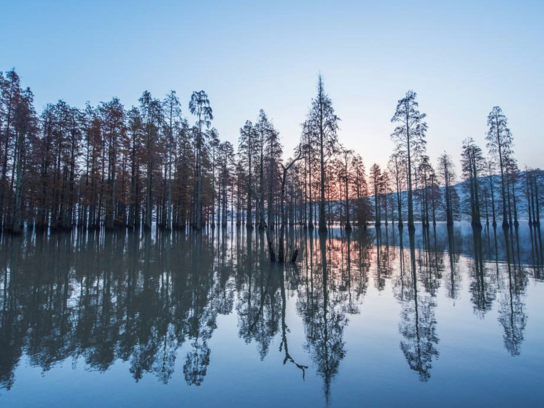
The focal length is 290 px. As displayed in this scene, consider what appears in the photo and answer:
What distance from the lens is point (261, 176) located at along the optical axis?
37873 mm

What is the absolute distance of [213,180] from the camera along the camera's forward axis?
4358cm

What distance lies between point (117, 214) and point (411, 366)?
113ft

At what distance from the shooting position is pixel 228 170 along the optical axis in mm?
51980

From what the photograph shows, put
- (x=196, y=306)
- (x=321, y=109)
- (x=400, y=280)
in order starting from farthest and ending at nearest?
(x=321, y=109) > (x=400, y=280) > (x=196, y=306)

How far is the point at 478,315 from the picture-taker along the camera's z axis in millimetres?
4946

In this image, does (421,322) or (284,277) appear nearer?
(421,322)

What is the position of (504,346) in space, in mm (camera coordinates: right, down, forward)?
(3107, 1903, 3723)

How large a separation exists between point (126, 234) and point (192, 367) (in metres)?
27.7

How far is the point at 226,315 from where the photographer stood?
17.7 feet

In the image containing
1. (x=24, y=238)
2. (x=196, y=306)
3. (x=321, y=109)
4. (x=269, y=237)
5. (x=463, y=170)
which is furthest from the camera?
(x=463, y=170)

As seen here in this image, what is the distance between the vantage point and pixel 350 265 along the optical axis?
34.0 feet

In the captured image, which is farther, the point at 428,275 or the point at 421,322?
the point at 428,275

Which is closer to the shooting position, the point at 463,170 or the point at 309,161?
the point at 309,161

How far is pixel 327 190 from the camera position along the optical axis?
160ft

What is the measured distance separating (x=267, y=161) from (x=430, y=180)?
29452mm

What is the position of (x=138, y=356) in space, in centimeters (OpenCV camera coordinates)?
(-174, 199, 385)

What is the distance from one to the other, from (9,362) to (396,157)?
33.1 m

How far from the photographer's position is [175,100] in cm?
3200

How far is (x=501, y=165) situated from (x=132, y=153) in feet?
143

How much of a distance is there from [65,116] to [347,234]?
3249 centimetres

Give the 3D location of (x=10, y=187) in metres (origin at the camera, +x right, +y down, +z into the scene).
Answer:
(-25.69, -1.67, 29.59)

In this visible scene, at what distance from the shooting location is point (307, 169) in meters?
43.2
